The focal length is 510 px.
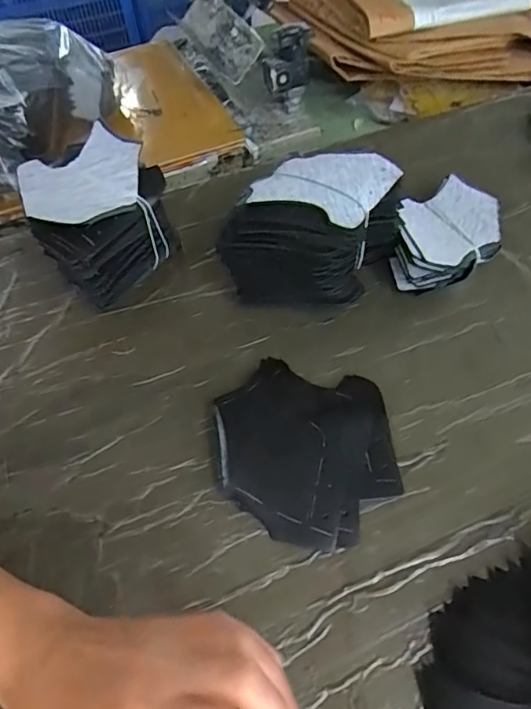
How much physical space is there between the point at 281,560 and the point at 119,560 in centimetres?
11.2

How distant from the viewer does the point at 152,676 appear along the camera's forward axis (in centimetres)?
23.3

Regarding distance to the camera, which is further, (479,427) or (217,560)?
(479,427)

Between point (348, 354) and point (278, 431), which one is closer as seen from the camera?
point (278, 431)

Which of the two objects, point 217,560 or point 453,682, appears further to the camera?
point 217,560

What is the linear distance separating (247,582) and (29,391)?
0.241m

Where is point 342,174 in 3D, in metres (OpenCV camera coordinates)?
(0.067, -0.157, 0.443)

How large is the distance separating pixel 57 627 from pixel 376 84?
0.767m

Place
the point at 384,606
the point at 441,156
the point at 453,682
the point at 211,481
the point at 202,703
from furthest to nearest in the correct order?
1. the point at 441,156
2. the point at 211,481
3. the point at 384,606
4. the point at 453,682
5. the point at 202,703

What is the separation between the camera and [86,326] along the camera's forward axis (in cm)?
46.9

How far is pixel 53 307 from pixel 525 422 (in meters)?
0.425

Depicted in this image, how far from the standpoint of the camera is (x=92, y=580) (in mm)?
341

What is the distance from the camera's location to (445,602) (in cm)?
32.8

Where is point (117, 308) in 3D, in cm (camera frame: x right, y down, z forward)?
(-13.9, -4.3, 47.8)

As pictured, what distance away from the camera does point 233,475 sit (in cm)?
37.2

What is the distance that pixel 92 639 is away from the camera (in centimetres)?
25.8

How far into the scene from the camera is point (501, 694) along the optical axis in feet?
0.928

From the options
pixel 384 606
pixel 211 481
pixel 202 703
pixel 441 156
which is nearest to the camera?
pixel 202 703

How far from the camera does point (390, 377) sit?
43.1cm

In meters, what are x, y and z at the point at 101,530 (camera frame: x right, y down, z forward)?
(-0.116, 0.124, 0.360)

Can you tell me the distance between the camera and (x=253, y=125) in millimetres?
669

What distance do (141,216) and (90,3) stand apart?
2.117 m

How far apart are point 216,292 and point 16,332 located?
0.187 meters
